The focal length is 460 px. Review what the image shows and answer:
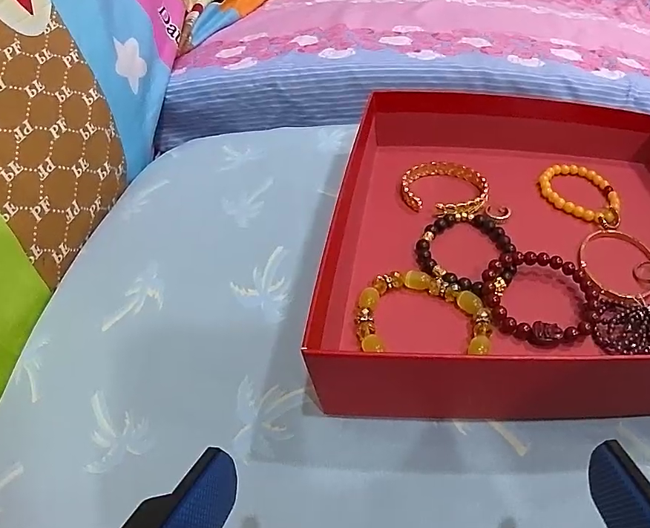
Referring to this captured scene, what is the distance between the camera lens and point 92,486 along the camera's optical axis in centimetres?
18.3

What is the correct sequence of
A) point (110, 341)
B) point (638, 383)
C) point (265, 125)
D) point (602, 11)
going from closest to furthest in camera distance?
point (638, 383), point (110, 341), point (265, 125), point (602, 11)

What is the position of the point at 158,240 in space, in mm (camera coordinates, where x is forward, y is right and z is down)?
(314, -120, -19)

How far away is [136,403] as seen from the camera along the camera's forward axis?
215 millimetres

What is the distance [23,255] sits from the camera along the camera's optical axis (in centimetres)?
27.7

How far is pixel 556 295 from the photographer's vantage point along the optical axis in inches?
8.81

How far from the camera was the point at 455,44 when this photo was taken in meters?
0.45

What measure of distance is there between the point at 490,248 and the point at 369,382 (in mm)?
132

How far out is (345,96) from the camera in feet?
1.40

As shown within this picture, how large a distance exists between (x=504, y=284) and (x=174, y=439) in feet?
0.61

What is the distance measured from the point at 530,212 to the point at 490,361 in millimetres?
166

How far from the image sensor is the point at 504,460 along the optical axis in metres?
0.17

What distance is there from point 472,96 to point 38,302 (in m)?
0.35

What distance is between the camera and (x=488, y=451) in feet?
0.56

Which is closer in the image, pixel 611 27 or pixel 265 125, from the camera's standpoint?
pixel 265 125

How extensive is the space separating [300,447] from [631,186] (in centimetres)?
30.0

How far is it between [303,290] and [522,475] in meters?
0.15

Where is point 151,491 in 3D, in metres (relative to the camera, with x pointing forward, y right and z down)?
(0.178, -0.083, 0.099)

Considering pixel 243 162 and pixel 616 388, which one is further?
pixel 243 162

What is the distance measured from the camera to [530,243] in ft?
0.84

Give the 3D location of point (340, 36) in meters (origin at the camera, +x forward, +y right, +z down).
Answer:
(0.492, 0.008, -0.267)

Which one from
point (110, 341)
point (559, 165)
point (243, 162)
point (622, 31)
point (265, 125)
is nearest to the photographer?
point (110, 341)

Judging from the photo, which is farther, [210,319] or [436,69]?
[436,69]
